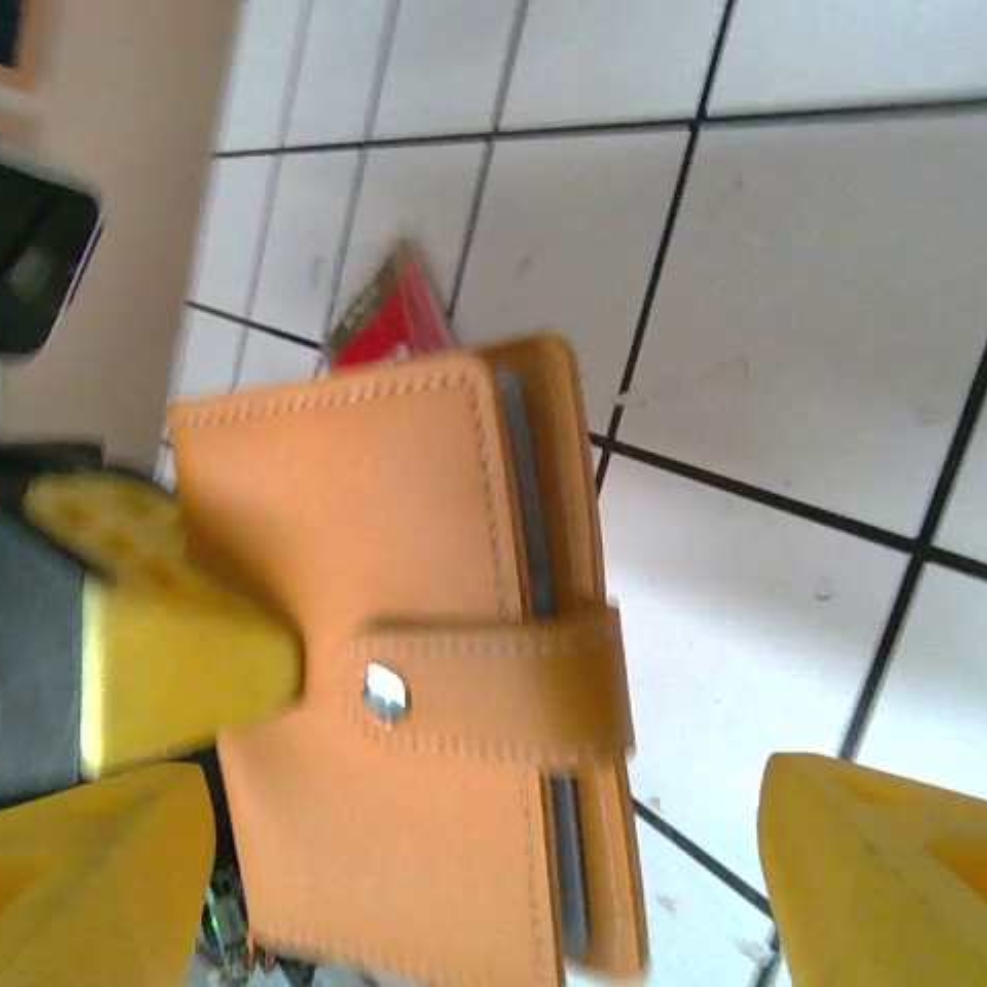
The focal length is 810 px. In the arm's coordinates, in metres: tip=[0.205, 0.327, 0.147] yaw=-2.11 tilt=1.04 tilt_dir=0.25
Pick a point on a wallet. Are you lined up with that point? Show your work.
Wallet: at (354, 498)
Spot straight below the gripper: (958, 723)
Error right in the image ≈ -0.035 m
Error up in the image ≈ 0.042 m
Image right, in the arm's axes = (cos(yaw), sin(yaw)) = (cos(-2.11), sin(-2.11)) = (-0.513, -0.858)
Image up, in the arm's axes = (-sin(yaw), cos(yaw)) = (0.858, -0.513)
Move = error right × image right + error up × image up = -0.035 × (-0.513, -0.858) + 0.042 × (0.858, -0.513) = (0.054, 0.008) m
New position = tip + move = (0.205, 0.327) + (0.054, 0.008) = (0.259, 0.335) m
Length of the move = √(0.054² + 0.008²) = 0.055 m
Lined up (within 0.02 m)? 0.055 ≥ 0.02, so no
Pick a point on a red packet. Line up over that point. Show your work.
Red packet: at (395, 317)
Spot straight below the gripper: (958, 723)
Error right in the image ≈ -0.199 m
Error up in the image ≈ 0.163 m
Image right, in the arm's axes = (cos(yaw), sin(yaw)) = (cos(-2.11), sin(-2.11)) = (-0.513, -0.858)
Image up, in the arm's axes = (-sin(yaw), cos(yaw)) = (0.858, -0.513)
Move = error right × image right + error up × image up = -0.199 × (-0.513, -0.858) + 0.163 × (0.858, -0.513) = (0.242, 0.087) m
New position = tip + move = (0.205, 0.327) + (0.242, 0.087) = (0.447, 0.414) m
Length of the move = √(0.242² + 0.087²) = 0.257 m
Lined up already (within 0.02 m)? 0.257 ≥ 0.02, so no
